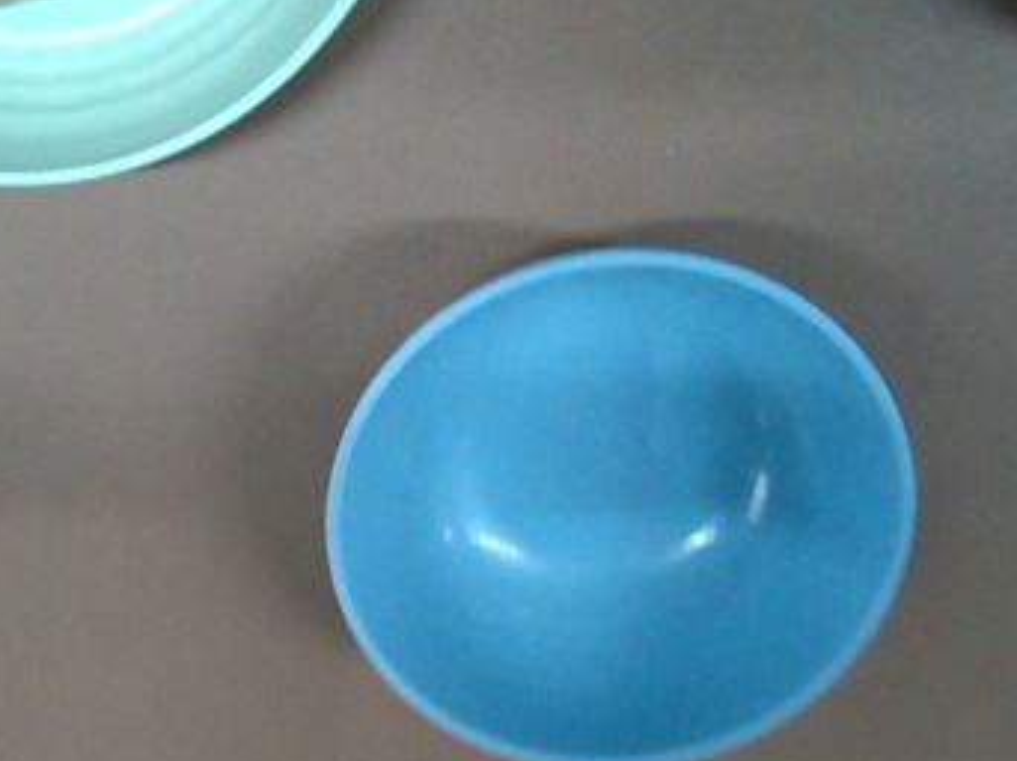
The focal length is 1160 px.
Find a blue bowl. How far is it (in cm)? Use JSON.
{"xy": [620, 506], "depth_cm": 31.5}
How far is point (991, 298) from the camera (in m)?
0.300
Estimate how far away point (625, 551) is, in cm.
31.9
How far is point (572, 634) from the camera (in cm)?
32.0
